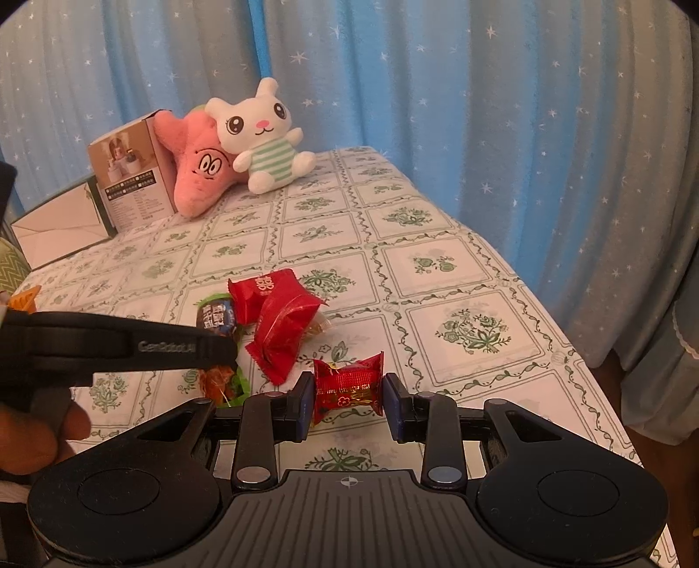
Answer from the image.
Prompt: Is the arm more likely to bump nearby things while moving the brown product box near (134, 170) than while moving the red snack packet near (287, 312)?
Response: Yes.

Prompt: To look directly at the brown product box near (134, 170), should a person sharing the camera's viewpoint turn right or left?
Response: Left.

